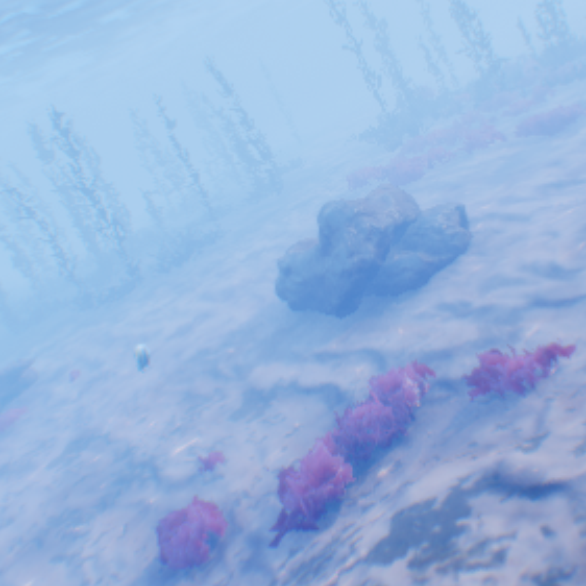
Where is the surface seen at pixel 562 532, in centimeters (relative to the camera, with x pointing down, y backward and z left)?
(190, -565, -223)

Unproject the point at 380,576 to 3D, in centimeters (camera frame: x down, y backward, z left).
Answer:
(249, -653, -85)

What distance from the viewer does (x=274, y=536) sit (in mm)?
9707

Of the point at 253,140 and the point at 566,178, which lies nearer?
the point at 566,178

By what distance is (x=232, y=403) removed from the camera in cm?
1486

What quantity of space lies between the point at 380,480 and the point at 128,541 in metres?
4.79

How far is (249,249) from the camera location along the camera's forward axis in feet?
88.0

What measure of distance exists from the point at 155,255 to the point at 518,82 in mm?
19302

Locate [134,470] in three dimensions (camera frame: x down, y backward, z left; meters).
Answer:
(3.31, -14.37, 3.01)

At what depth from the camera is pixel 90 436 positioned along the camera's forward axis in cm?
1712

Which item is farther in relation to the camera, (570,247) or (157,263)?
(157,263)

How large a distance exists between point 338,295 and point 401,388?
4.95 meters

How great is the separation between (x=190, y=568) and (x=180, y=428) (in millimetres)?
4695

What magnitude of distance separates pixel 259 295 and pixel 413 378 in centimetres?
999

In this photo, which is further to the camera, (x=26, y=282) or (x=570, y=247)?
(x=26, y=282)

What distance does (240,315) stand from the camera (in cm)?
1983

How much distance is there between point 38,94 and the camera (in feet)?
198

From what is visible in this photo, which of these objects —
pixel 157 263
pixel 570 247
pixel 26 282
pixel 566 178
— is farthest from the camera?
pixel 26 282

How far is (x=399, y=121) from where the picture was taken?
35.3 metres

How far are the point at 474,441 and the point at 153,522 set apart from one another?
613cm

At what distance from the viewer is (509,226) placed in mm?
15956

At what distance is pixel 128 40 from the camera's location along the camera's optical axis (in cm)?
5134

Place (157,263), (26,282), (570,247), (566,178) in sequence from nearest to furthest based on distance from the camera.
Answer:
(570,247), (566,178), (157,263), (26,282)
